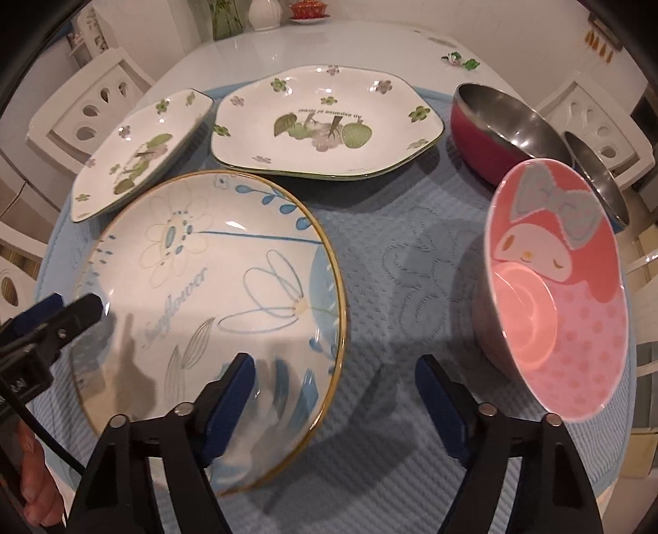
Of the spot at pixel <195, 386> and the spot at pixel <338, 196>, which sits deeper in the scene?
The spot at pixel <338, 196>
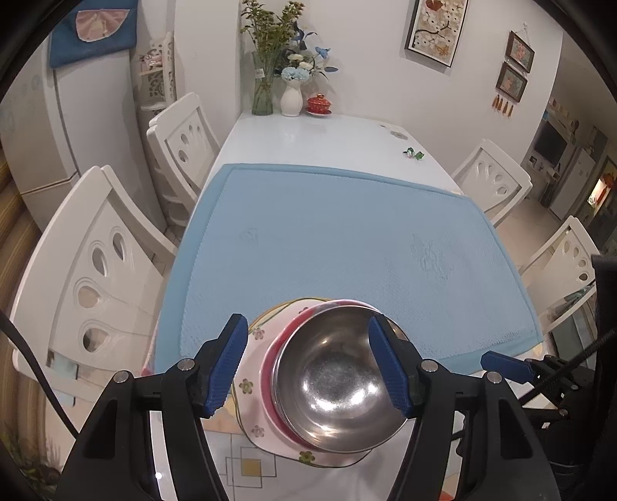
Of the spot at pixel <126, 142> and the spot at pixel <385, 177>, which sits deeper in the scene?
The spot at pixel <126, 142>
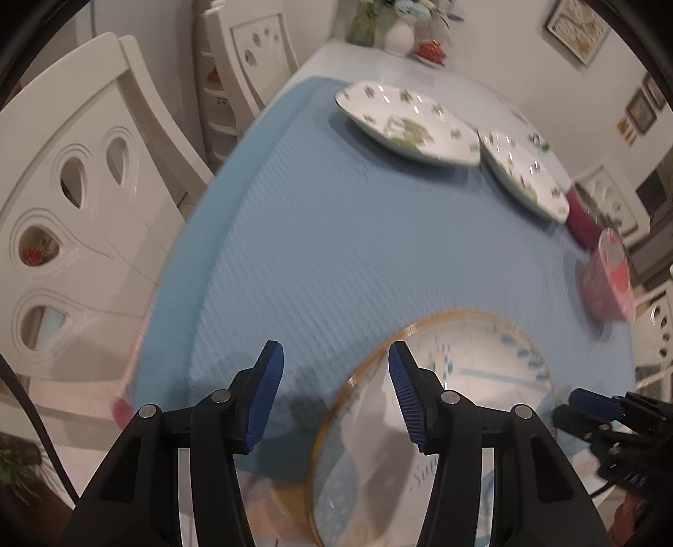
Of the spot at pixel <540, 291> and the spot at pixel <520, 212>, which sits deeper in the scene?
The spot at pixel <520, 212>
